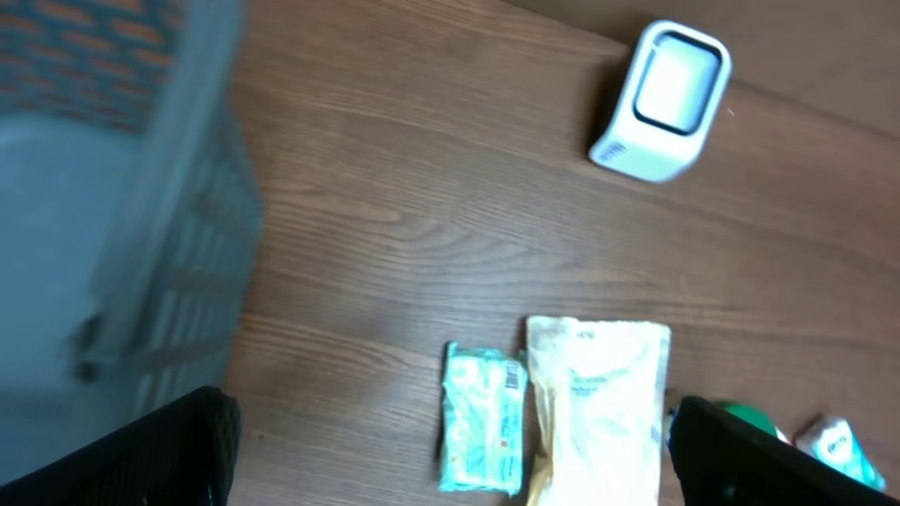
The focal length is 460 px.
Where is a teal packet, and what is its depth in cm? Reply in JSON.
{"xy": [485, 377], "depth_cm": 40.5}
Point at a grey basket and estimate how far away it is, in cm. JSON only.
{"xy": [132, 205], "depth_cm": 13.5}
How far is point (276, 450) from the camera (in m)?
0.387
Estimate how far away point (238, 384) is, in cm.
39.0
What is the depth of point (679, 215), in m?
0.487
